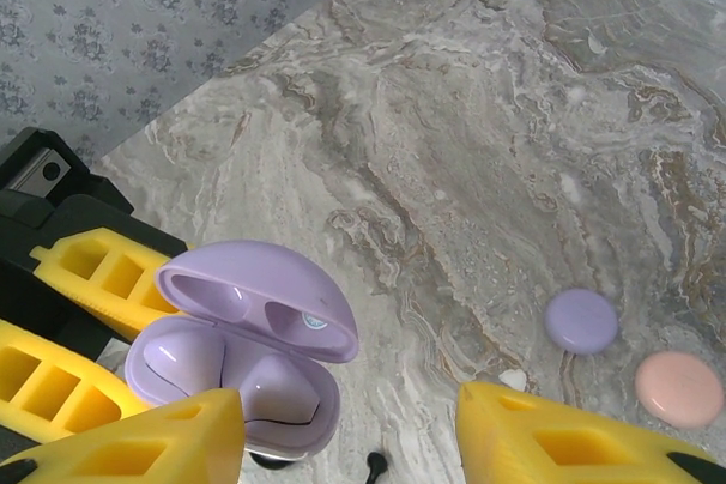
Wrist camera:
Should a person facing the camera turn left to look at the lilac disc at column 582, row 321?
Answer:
yes
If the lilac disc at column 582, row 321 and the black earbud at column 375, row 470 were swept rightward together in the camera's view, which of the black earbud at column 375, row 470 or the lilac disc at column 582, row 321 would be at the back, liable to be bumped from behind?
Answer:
the black earbud
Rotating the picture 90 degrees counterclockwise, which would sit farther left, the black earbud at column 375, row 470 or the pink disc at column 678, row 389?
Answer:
the pink disc
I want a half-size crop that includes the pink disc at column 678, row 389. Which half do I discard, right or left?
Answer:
left
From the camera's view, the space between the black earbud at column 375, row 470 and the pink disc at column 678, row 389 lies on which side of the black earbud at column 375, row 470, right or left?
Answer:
right
